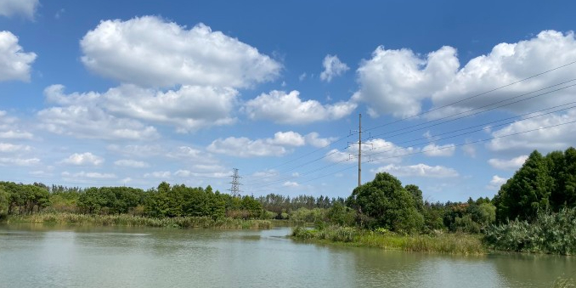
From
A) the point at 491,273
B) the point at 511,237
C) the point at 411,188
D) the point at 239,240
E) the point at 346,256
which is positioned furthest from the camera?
the point at 411,188

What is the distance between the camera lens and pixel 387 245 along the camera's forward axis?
32062mm

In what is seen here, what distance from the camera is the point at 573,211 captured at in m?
30.1

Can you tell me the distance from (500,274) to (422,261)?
5239 millimetres

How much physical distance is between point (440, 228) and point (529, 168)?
638 inches

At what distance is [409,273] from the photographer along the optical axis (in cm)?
1955

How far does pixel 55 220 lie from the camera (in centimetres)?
6511

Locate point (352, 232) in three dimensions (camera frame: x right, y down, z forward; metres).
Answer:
(5.16, 7.01, 36.37)

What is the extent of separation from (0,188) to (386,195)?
173 ft

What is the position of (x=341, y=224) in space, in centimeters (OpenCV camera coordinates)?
(482, 720, 4090)

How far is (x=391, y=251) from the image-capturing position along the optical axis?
30.7 m

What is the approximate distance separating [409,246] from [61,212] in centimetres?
6172

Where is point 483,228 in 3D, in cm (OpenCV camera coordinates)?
(1421, 610, 3326)

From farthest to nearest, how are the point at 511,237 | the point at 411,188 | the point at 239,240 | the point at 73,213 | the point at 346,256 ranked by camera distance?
the point at 73,213 → the point at 411,188 → the point at 239,240 → the point at 511,237 → the point at 346,256

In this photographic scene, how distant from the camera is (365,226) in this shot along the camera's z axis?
37.2 m

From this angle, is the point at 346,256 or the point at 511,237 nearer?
the point at 346,256

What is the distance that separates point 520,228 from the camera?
3138 cm

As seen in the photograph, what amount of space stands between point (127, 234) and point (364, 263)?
30.6 metres

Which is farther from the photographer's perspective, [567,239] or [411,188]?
[411,188]

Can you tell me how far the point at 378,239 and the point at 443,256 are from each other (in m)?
6.39

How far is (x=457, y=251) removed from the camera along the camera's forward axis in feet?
96.9

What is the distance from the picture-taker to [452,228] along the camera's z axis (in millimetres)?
52704

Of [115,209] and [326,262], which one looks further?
[115,209]
